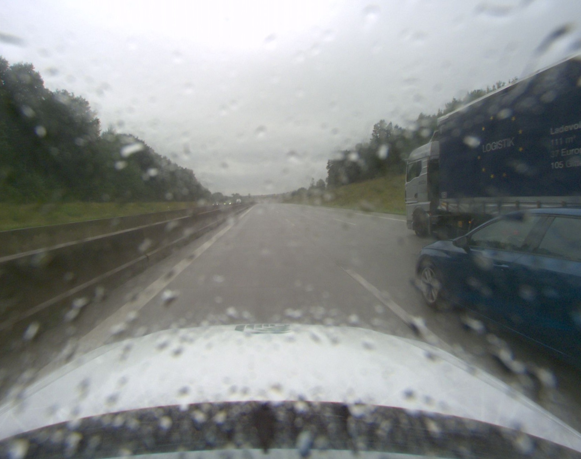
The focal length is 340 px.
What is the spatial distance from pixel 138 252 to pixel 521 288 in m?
6.68

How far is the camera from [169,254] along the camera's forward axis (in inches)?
351

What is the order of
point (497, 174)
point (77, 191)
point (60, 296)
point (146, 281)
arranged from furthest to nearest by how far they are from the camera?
1. point (77, 191)
2. point (497, 174)
3. point (146, 281)
4. point (60, 296)

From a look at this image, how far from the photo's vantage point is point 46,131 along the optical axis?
192 ft

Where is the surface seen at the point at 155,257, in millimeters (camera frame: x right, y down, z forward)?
(-3379, 665, 8103)

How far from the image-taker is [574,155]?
265 inches

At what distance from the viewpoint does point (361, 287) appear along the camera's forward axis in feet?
19.7

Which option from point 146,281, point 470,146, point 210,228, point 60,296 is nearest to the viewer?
point 60,296

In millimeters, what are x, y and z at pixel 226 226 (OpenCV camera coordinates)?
(-3665, -185, 18346)

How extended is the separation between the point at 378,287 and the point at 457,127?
673 cm

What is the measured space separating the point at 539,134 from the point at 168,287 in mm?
8117

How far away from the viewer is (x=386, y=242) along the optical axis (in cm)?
1172

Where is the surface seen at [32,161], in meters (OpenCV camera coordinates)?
(-51.64, -13.23, 61.01)

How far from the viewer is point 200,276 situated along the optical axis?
21.6 ft

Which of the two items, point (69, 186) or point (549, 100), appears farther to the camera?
point (69, 186)

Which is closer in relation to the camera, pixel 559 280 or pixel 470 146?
pixel 559 280

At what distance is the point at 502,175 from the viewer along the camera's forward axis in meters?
8.59

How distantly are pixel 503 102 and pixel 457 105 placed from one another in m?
1.71

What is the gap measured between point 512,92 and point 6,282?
10.2 meters

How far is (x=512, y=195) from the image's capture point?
833cm

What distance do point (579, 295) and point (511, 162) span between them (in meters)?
6.64

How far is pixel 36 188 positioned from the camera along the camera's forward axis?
51867mm

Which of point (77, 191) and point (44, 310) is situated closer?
point (44, 310)
